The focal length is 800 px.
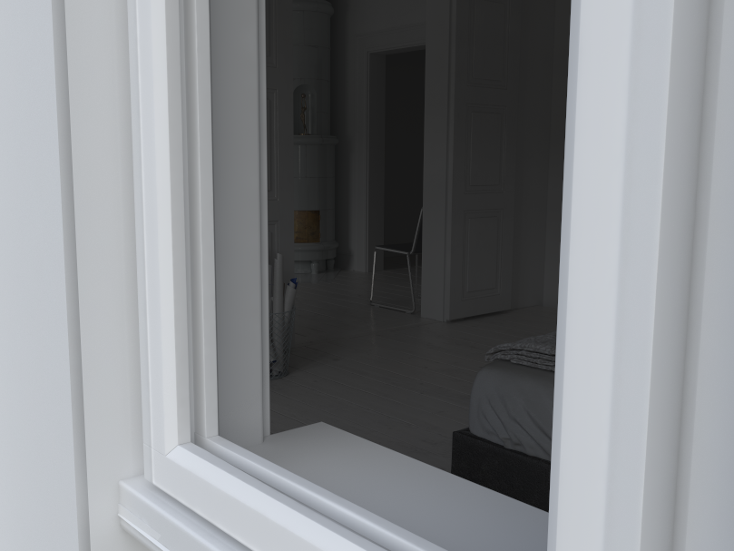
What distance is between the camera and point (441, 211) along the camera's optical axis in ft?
18.1

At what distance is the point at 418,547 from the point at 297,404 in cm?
323

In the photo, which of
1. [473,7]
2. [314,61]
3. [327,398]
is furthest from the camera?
[314,61]

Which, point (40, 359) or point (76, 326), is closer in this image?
point (76, 326)

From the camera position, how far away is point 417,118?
30.9ft

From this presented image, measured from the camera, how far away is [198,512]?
0.63 m

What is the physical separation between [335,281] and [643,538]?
710 cm

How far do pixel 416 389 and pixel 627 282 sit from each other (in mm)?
3649

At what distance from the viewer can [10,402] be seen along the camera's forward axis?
1422 mm

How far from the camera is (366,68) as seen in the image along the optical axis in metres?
7.80

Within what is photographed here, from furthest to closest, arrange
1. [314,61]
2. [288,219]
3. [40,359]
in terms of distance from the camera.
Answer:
[314,61]
[288,219]
[40,359]

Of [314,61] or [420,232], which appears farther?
[314,61]

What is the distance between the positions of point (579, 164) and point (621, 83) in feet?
0.12

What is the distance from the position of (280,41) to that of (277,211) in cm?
93

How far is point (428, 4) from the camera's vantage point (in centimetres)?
545

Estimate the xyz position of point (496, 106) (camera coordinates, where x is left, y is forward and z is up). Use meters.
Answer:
(-0.90, 5.63, 1.17)

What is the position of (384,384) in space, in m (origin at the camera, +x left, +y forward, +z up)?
(-0.09, 4.03, -0.55)

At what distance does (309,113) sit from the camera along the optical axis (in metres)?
7.79

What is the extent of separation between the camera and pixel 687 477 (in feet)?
1.12

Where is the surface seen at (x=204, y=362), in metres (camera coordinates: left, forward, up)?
(0.14, 0.67, -0.07)

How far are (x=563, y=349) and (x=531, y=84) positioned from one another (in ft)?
19.3

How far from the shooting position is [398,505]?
26.3 inches

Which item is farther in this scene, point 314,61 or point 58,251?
point 314,61
